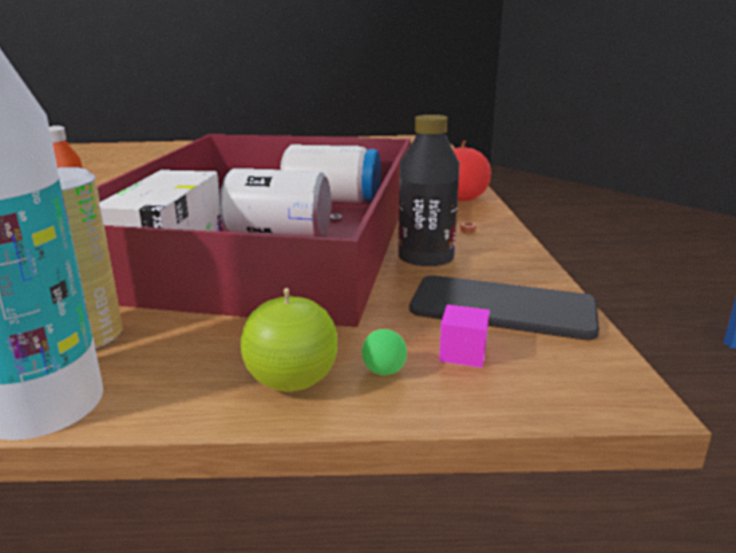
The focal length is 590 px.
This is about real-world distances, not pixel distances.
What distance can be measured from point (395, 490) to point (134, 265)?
122.7 centimetres

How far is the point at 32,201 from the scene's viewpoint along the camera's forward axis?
1.018 feet

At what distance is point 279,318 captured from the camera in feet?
1.223

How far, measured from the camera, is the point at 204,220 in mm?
600

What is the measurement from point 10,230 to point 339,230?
1.339 feet

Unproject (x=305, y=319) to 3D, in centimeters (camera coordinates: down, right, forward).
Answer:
(2.7, -4.0, 37.5)

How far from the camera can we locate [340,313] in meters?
0.476

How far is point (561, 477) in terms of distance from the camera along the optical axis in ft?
5.254

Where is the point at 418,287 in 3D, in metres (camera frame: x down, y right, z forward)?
(0.009, 0.045, 0.532)

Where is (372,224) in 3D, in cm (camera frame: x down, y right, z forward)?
(-4.7, 0.4, 52.0)

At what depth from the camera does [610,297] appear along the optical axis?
8.426 feet

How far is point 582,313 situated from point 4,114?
0.424m

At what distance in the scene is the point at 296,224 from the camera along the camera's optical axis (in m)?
0.621

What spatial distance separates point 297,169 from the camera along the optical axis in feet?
2.434

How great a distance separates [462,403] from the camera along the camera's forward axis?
0.388 m
